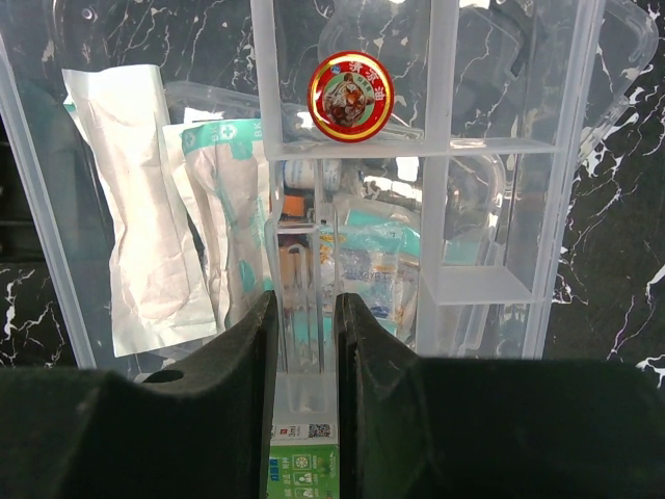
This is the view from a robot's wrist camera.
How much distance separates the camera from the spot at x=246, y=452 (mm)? 79 mm
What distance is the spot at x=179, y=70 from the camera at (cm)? 35.5 cm
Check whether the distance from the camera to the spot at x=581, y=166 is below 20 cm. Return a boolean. false
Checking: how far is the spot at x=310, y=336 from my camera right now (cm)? 15.8 cm
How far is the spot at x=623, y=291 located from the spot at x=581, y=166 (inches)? 4.3 in
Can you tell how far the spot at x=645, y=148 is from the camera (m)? 0.321 m
